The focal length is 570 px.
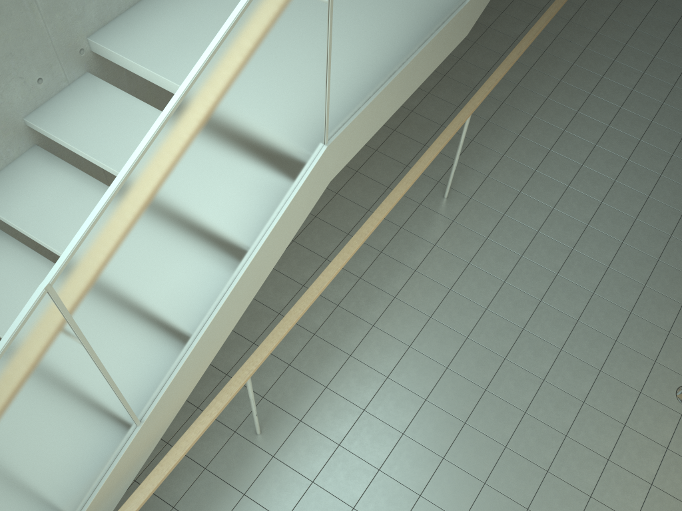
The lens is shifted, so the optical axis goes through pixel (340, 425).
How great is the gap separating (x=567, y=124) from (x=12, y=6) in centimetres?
466

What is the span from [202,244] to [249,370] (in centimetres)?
92

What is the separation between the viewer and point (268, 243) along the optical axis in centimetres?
276

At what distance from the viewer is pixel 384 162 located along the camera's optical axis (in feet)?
16.5

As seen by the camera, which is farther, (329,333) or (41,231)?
(329,333)

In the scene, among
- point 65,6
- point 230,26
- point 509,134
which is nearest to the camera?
point 230,26

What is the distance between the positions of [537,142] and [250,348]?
3.40 m

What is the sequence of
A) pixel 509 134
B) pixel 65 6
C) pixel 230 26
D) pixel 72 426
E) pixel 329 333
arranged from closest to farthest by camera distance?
pixel 230 26
pixel 72 426
pixel 65 6
pixel 329 333
pixel 509 134

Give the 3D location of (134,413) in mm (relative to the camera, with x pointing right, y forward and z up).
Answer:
(-931, 2548, 50)

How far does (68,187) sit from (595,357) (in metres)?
3.70

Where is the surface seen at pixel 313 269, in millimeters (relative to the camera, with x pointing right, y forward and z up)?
(-219, 4493, 1231)

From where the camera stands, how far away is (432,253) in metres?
4.63

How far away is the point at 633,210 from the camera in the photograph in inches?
195

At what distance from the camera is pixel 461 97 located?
5443 mm

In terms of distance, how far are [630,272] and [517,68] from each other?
260cm

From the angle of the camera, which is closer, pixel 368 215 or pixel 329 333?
pixel 329 333

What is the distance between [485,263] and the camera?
4614mm

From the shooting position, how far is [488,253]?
15.3 ft

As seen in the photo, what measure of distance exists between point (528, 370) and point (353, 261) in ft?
5.33

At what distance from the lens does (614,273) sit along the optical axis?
4.64m

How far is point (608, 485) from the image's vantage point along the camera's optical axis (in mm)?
3870

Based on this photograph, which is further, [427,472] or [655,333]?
[655,333]

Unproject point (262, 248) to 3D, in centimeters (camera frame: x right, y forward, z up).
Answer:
(-38, 274, 85)
